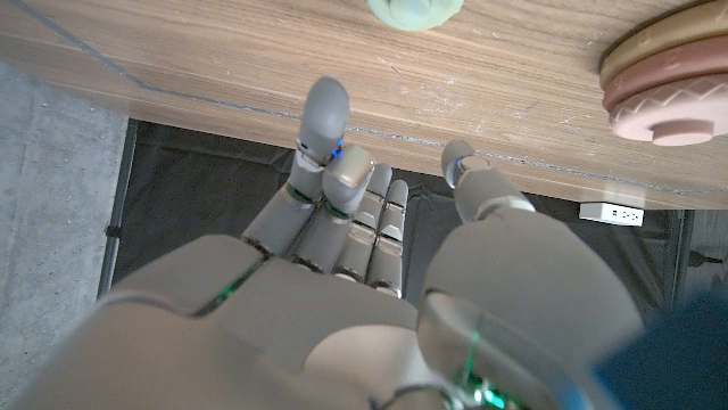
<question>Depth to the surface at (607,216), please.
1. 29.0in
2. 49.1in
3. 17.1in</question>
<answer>1.</answer>
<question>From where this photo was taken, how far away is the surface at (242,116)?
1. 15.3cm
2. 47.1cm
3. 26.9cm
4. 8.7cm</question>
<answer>2.</answer>
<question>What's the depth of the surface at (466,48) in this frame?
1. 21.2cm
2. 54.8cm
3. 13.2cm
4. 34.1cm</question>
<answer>1.</answer>
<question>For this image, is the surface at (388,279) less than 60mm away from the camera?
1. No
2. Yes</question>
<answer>1.</answer>
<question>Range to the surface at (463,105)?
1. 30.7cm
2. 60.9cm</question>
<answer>1.</answer>
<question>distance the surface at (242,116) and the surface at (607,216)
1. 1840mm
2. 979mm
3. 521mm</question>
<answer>2.</answer>
